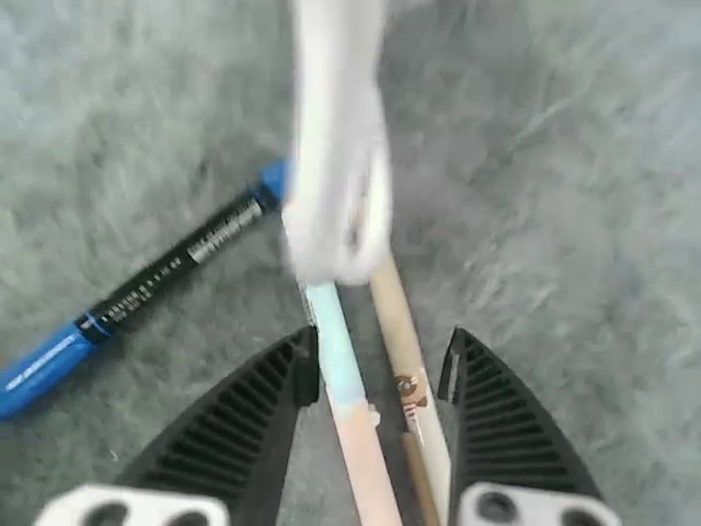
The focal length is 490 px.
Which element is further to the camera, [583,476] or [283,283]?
[283,283]

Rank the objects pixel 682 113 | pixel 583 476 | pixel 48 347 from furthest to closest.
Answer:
pixel 682 113, pixel 48 347, pixel 583 476

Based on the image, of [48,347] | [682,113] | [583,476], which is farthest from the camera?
[682,113]

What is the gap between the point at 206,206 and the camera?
0.178 meters

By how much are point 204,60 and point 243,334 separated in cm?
10.6

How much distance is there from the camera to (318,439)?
16.5 cm

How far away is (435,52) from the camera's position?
199 mm

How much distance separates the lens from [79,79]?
0.185m

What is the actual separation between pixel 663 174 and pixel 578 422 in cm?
10.4

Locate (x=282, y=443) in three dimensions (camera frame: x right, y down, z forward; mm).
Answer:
(-16, 37, 103)

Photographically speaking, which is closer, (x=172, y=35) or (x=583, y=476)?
(x=583, y=476)

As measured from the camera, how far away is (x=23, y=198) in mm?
174

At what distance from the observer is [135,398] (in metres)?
0.164

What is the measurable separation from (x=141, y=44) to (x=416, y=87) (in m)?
0.107

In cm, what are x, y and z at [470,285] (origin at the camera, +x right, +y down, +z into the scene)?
(4.0, 0.8, 18.0)

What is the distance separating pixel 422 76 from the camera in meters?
0.196

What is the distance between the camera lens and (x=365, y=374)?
171 millimetres

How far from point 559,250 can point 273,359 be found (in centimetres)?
12.1

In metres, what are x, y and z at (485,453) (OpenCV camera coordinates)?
(0.022, 0.034, 0.089)

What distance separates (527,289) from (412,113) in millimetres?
80

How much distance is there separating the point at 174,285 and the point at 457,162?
11.3 centimetres

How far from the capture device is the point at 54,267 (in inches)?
6.69
